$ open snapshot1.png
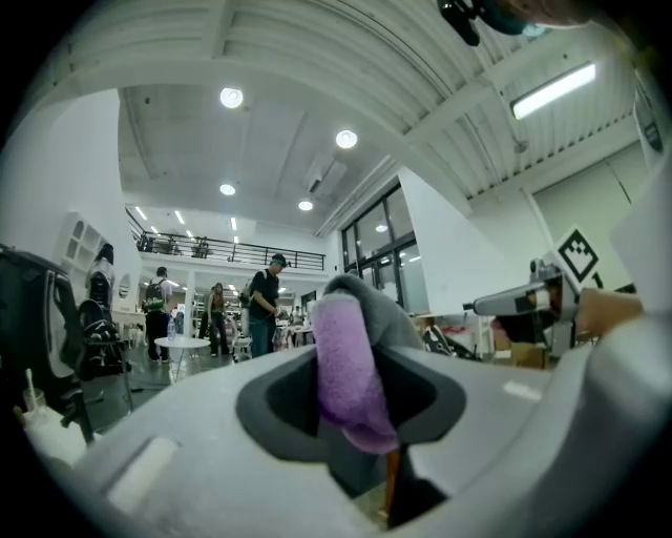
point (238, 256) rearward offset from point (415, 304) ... 1.75 m
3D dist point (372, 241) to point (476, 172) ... 3.68 m
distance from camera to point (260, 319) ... 1.85 m
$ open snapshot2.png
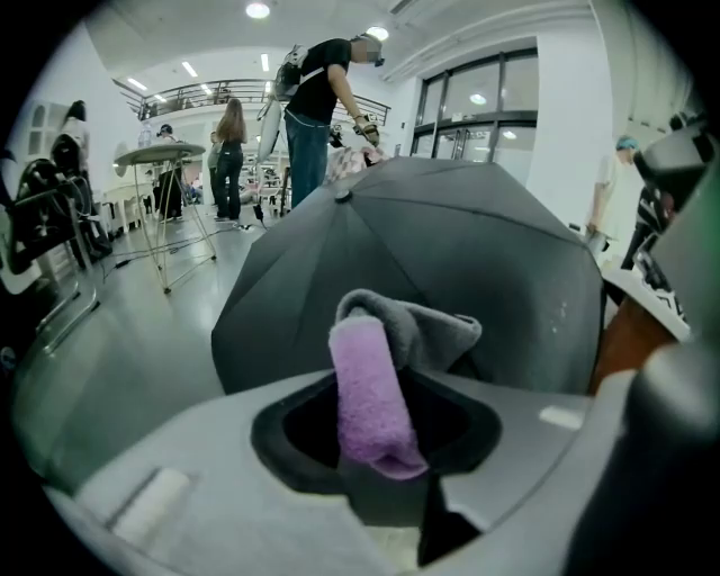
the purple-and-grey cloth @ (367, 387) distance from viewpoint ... 0.07 m
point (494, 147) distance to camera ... 2.26 m
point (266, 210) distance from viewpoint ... 2.31 m
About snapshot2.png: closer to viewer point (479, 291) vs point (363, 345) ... Point (363, 345)
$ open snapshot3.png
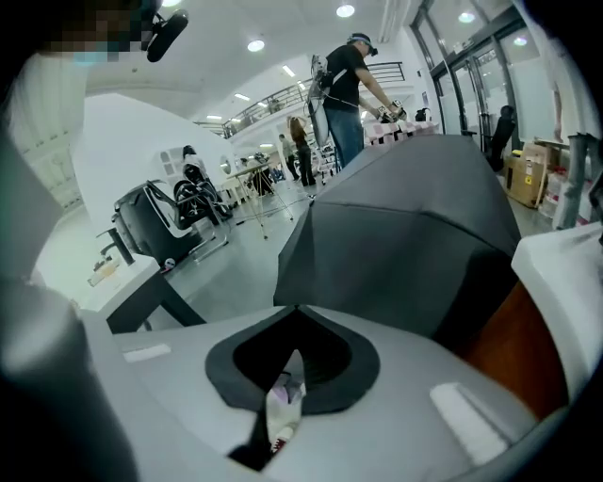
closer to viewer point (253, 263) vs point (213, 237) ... Point (253, 263)
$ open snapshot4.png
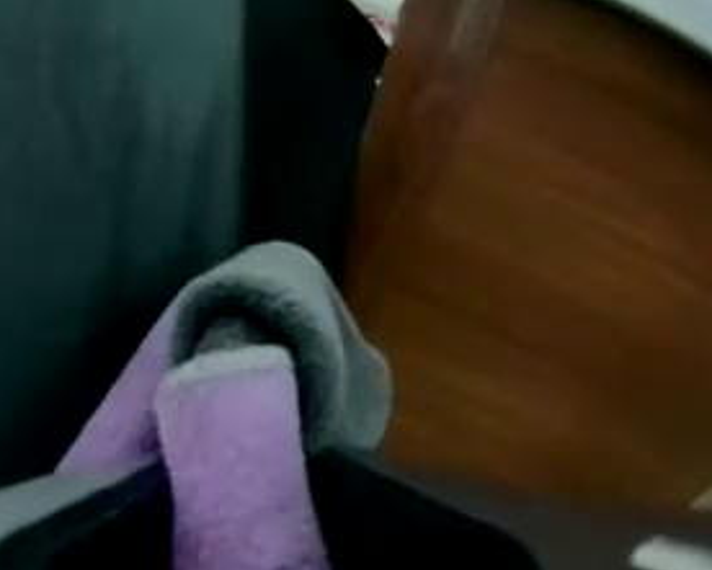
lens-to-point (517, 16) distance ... 0.16 m
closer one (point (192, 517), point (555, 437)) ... Point (192, 517)
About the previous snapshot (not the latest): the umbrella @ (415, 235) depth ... 0.18 m
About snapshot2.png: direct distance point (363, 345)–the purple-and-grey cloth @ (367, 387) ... 0.02 m
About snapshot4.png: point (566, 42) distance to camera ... 0.16 m
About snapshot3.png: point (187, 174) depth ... 1.95 m
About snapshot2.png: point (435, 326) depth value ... 0.11 m
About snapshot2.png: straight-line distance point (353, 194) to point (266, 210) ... 2.80 m
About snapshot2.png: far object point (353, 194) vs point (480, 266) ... Point (353, 194)
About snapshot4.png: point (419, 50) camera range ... 0.18 m
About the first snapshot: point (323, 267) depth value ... 7.07 m
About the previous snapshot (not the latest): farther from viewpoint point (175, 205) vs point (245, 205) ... Point (245, 205)
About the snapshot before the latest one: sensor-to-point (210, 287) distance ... 0.92 m
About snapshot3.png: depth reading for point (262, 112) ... 4.65 m
